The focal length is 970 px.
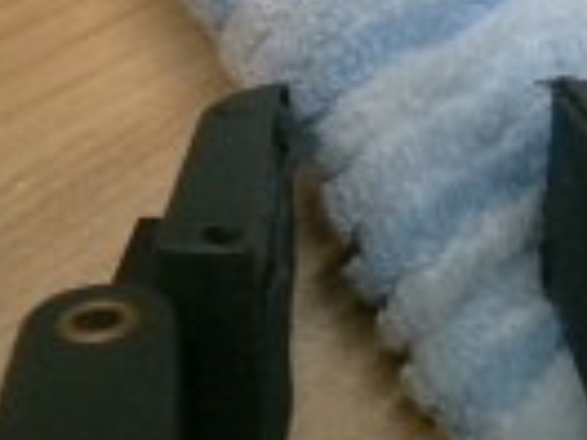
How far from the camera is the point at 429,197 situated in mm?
91

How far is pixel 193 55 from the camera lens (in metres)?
0.124

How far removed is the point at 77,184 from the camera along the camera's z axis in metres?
0.116

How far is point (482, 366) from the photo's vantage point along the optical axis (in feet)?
0.291

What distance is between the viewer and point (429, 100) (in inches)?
3.69

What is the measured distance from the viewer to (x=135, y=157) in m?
0.117

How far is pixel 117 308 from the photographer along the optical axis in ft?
0.231

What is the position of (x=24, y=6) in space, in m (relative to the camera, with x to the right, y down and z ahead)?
(-0.035, -0.028, 0.126)

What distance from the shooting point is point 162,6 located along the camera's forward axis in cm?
12.7

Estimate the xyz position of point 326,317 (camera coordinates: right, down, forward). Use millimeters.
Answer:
(4, 10, 108)

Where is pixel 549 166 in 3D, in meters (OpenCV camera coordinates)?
(0.024, -0.005, 0.091)

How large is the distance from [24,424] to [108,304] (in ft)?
0.041

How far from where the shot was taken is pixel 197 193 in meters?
0.077
